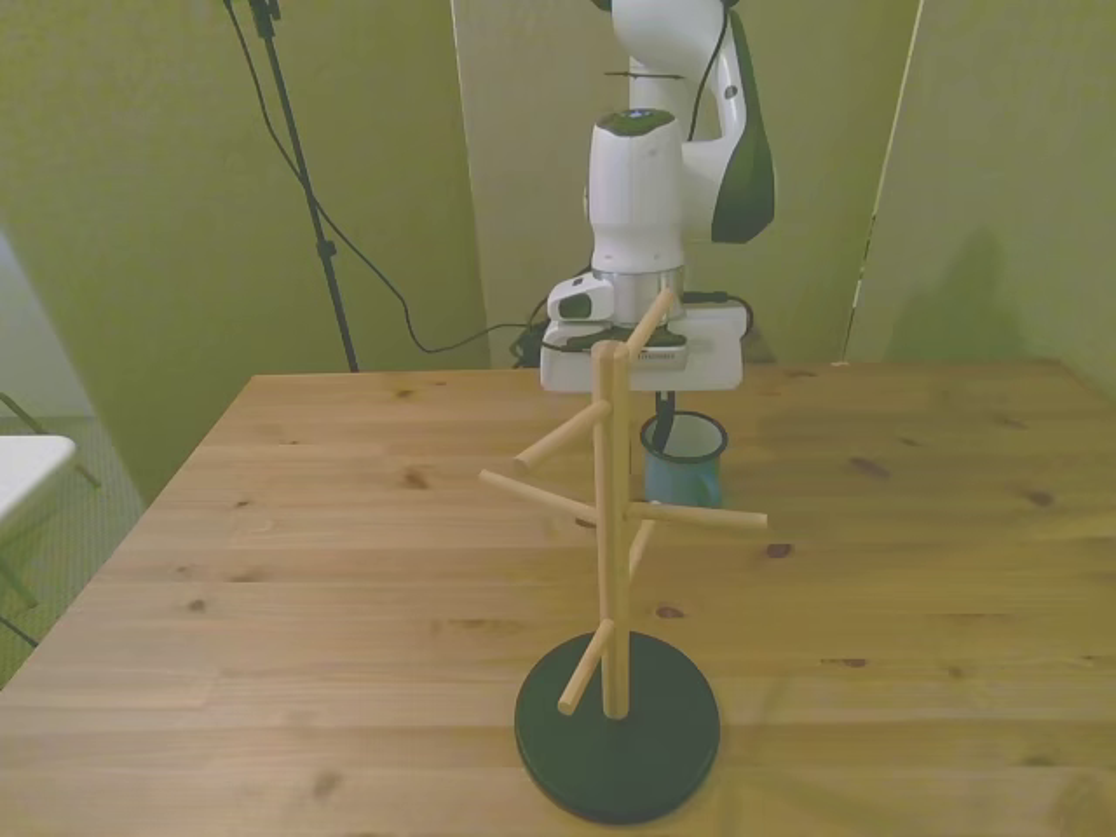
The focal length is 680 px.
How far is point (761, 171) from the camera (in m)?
0.63
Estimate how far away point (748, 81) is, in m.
0.68
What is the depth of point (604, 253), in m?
0.62
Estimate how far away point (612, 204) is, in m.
0.59
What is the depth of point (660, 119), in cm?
57.3
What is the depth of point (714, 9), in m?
0.69
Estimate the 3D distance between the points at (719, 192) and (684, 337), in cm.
13.8
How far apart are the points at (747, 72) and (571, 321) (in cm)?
30.8
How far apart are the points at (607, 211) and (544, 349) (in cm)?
14.6
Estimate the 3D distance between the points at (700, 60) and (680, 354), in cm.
31.9
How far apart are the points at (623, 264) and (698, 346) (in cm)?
11.4
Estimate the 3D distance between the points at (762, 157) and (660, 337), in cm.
19.0
